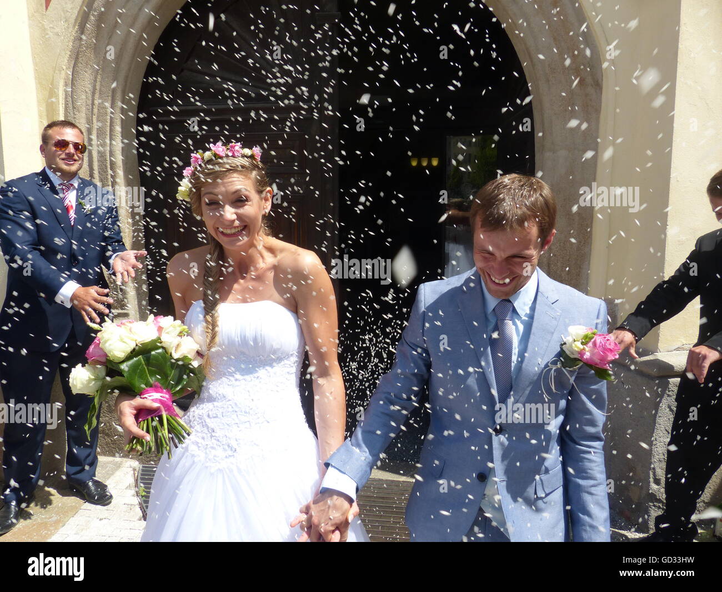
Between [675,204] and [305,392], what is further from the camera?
[305,392]

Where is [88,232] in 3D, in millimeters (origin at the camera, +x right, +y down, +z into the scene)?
(-1688, -392, 3730)

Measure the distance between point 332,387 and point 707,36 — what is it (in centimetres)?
298

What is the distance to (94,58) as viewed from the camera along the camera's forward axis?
13.5 feet

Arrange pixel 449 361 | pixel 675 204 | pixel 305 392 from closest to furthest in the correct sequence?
pixel 449 361, pixel 675 204, pixel 305 392

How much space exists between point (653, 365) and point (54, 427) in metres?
3.92

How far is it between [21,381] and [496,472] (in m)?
3.14

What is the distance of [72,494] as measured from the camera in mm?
4031

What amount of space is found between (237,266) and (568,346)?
4.44 ft

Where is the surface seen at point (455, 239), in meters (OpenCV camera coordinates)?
(0.91, -0.54, 5.83)

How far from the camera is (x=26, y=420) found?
12.2 feet

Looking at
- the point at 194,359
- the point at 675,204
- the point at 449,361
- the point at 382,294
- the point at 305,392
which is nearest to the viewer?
the point at 449,361

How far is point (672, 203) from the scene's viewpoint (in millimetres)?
3486

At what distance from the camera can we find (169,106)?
176 inches

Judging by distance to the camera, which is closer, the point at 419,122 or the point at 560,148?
the point at 560,148

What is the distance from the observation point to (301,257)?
2357 millimetres

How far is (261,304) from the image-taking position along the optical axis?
234 cm

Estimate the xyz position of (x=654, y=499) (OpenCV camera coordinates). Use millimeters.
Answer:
(1716, 1188, 3520)

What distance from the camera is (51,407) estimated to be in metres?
4.13

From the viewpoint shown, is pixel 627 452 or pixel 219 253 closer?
pixel 219 253

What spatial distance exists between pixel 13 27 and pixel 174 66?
1.03m

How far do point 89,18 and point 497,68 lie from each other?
3.29 m
